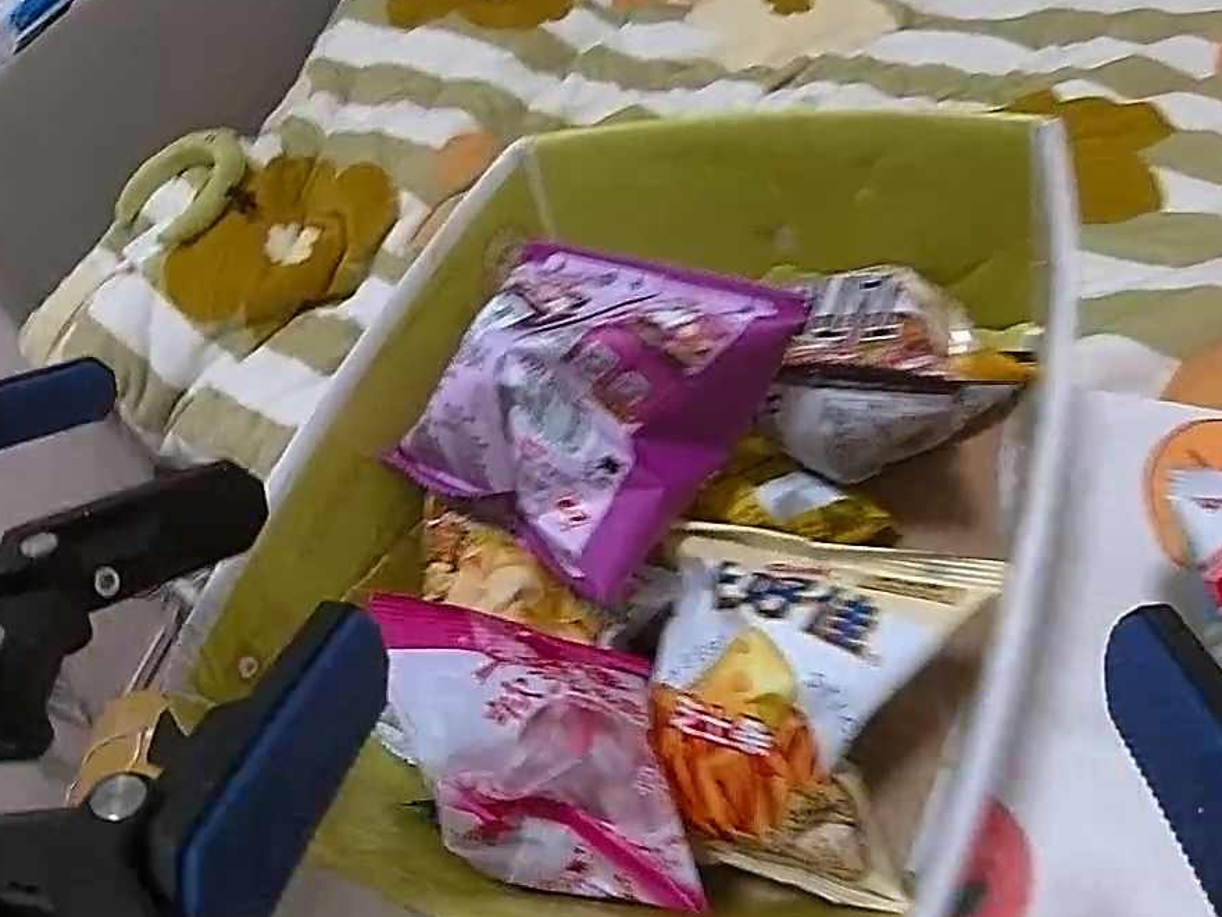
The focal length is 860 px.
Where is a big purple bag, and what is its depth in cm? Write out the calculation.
Pixel: (601, 385)
Opposite edges: (515, 516), (681, 270)
Size in the image = √((681 - 515)² + (516 - 270)²) = 297 px
Physical size ≈ 10.0 cm
Distance = focal length × physical size / size in the image = 860 × 10.0 / 297 = 29.0 cm
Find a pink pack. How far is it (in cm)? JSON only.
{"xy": [525, 731], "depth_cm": 21.5}
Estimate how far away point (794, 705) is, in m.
0.227
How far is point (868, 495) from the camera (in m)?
0.344
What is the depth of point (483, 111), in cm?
101.0
